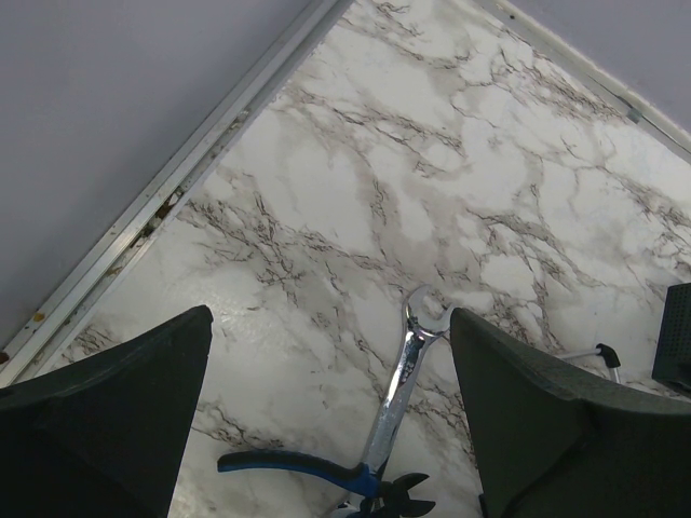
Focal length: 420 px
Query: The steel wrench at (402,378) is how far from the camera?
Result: Depth: 33.8 cm.
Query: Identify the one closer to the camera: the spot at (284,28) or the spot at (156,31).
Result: Closer: the spot at (156,31)
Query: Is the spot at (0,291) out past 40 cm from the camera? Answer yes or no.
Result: no
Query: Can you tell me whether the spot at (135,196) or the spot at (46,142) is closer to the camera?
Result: The spot at (46,142) is closer to the camera.
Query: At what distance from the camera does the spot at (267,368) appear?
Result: 31.5 cm, roughly.
